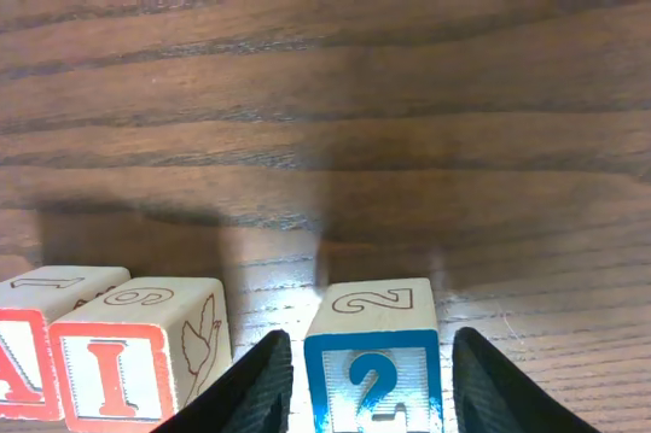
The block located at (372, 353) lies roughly 0.012 metres from the fingertips.
